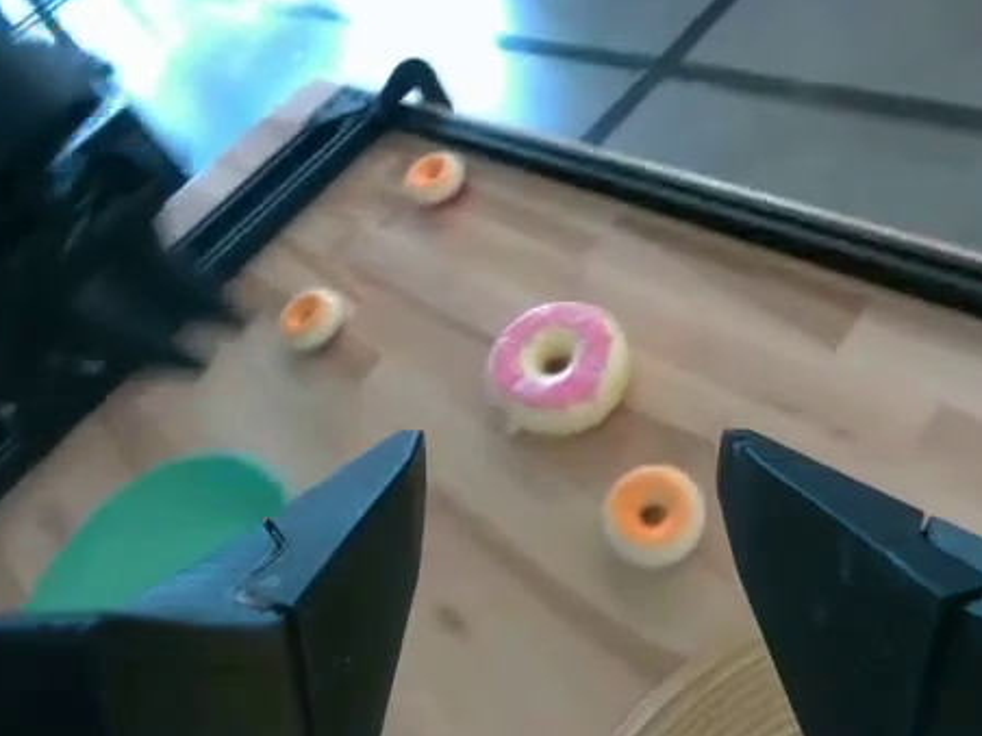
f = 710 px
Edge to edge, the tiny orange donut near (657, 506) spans 46 millimeters.
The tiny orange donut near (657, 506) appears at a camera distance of 336 millimeters.
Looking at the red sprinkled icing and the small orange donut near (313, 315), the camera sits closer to the red sprinkled icing.
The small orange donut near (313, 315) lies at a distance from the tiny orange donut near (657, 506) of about 286 millimeters.
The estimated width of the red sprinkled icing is 71 millimeters.
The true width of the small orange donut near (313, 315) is 49 millimeters.
